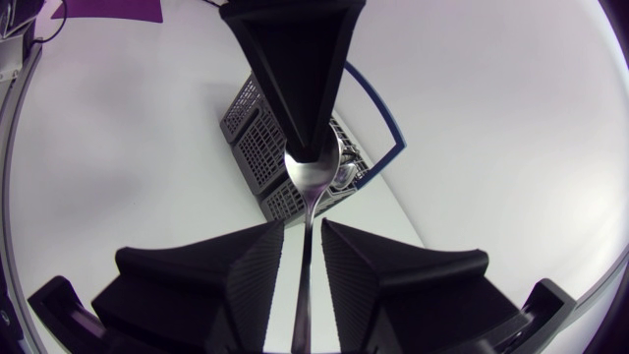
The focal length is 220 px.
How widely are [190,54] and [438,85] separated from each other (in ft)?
2.33

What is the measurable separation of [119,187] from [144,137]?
0.286ft

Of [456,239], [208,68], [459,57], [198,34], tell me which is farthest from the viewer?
[456,239]

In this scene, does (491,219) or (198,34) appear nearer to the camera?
(198,34)

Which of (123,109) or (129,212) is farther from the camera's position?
(123,109)

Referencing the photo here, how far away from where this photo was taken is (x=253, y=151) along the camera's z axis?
317 mm

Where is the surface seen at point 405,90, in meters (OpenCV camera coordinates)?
(0.330, -0.247, 0.659)

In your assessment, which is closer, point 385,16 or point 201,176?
point 201,176

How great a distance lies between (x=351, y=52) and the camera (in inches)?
29.20

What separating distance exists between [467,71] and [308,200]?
2.379 ft

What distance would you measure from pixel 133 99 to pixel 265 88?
0.31 metres

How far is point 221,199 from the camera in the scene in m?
0.29

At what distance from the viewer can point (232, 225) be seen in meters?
0.28

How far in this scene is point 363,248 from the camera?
2.50 inches

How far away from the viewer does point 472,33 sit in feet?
1.57

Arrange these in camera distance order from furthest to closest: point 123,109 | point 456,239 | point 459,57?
point 456,239 > point 459,57 > point 123,109

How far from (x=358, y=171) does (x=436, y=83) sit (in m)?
0.51

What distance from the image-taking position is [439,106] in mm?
601

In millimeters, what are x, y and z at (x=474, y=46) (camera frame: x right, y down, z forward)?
(541, -382, 487)

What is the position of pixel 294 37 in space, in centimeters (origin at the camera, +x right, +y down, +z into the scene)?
(-0.5, -5.3, 8.2)

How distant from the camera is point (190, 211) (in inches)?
9.67

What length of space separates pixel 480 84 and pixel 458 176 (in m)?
0.31

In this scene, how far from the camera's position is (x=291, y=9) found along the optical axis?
0.07 meters
